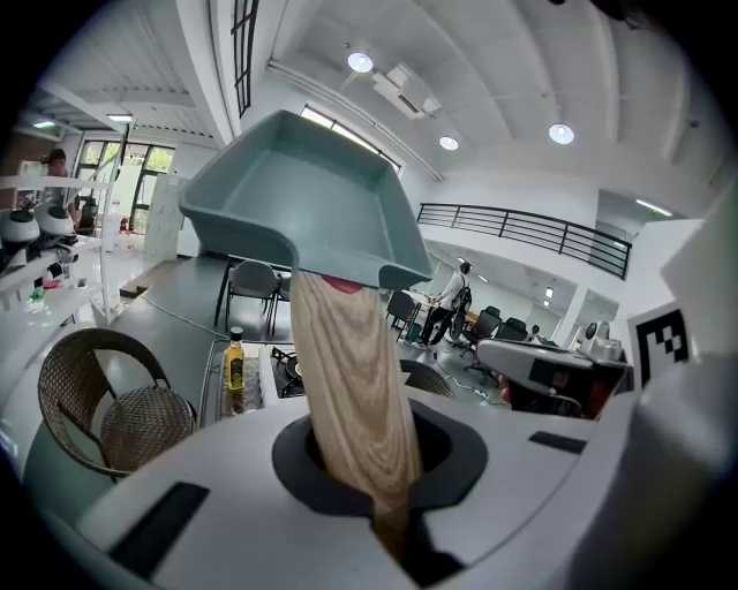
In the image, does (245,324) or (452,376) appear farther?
(452,376)

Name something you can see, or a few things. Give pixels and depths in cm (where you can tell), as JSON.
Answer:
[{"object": "handle", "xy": [353, 392]}, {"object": "yellow oil bottle", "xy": [236, 361], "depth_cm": 39.4}, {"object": "pan", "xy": [307, 195]}]

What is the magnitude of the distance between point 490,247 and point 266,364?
4.924 metres

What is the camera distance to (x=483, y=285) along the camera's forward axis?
23.691 feet

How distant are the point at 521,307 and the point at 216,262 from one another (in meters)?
10.305

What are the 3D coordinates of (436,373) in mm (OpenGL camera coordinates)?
(372, -441, -932)

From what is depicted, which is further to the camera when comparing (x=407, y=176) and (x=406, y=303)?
(x=407, y=176)

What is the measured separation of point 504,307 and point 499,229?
443.2 centimetres

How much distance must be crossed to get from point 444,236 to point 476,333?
9.913 feet

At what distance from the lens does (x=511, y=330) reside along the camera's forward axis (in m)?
2.547

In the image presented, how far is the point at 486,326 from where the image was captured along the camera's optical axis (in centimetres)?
323.6

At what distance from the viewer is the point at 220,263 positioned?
308.9 cm

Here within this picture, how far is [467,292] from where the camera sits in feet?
8.691

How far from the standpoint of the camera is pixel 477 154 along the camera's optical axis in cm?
405.5

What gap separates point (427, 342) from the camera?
2922 mm

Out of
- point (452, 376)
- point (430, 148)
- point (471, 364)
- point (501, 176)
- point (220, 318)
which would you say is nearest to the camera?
point (220, 318)

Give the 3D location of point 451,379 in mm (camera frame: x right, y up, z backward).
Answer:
(1114, -1155, -2208)

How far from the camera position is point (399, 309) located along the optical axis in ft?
8.530
